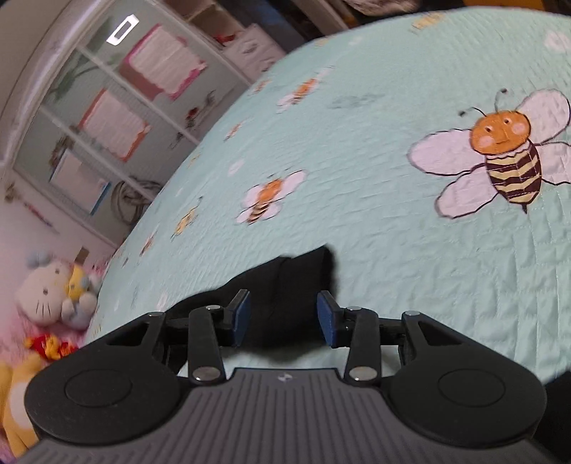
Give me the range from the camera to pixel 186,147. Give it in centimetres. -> 211.9 centimetres.
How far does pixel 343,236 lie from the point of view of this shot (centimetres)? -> 25.1 centimetres.
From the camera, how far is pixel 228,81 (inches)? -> 75.5 inches.
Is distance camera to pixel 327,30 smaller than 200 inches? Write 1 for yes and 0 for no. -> 1
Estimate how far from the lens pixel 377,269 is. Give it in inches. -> 8.0 inches.
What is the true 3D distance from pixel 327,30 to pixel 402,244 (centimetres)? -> 294.4 centimetres.
